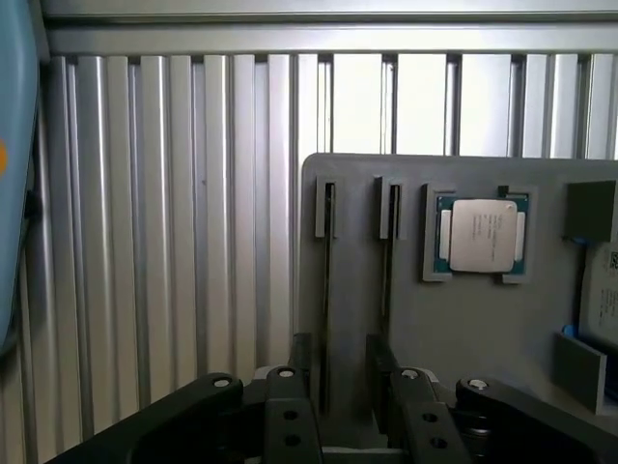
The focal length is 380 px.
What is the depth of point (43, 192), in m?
0.25
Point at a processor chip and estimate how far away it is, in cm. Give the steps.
Pixel: (484, 224)
Endpoints: (481, 271), (485, 199)
Size in pixels = sqrt((485 - 481)**2 + (271 - 199)**2) = 72 px
Real size ~ 4.2 cm
Distance = focal length * real size / size in pixels = 380 * 4.2 / 72 = 22.2 cm
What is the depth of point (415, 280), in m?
0.23
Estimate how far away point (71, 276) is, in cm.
25.1
